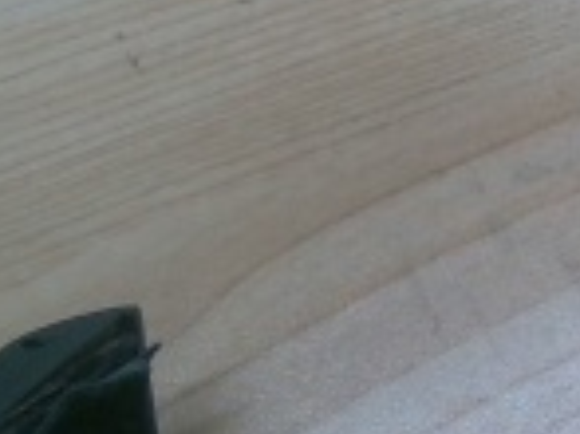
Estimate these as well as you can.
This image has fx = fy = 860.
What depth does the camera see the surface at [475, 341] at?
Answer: 104 millimeters
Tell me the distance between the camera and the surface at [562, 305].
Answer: 103 millimeters
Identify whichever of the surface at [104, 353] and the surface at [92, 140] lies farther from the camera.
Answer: the surface at [92, 140]
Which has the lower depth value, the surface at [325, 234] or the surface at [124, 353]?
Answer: the surface at [124, 353]
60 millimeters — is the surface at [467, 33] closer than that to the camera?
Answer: no
